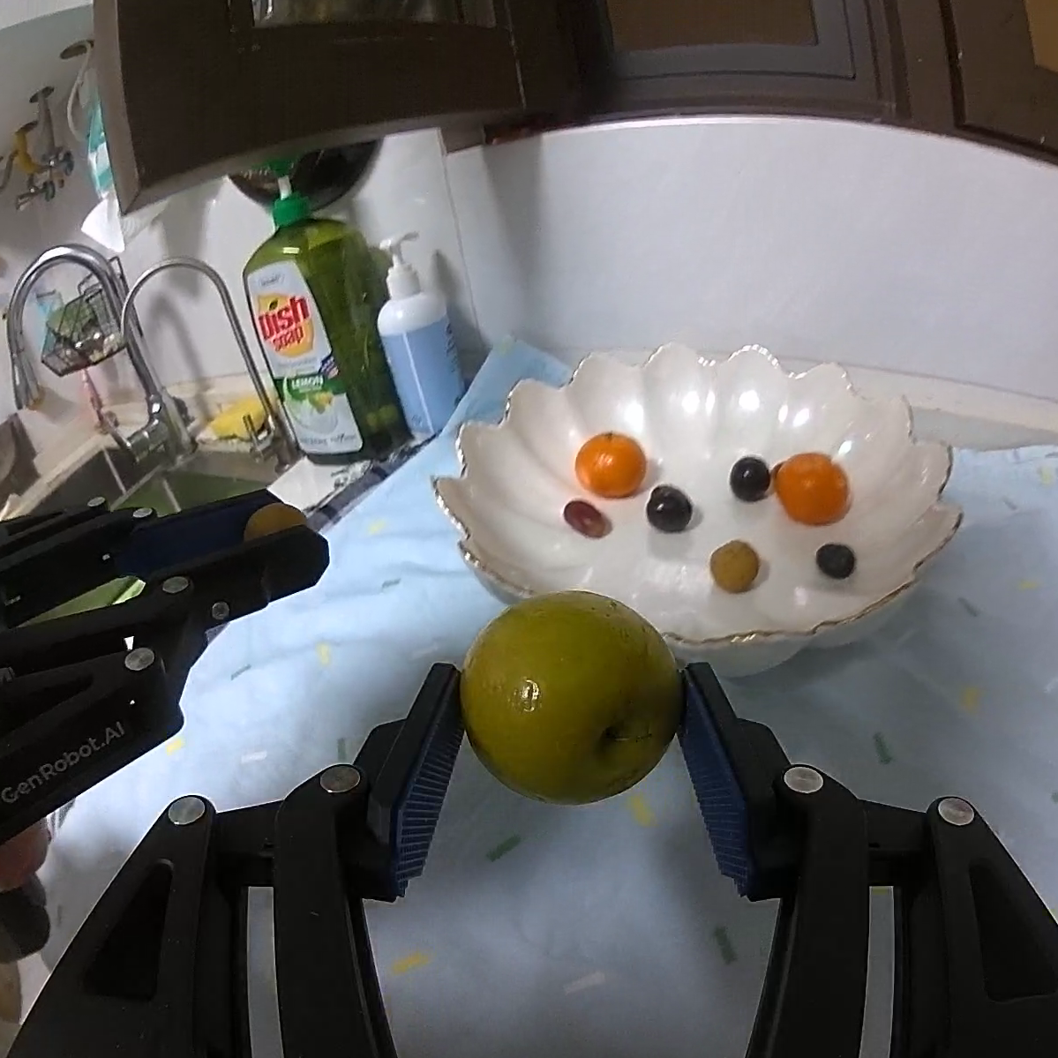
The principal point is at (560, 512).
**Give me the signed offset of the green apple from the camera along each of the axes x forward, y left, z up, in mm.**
(96, 0, -31)

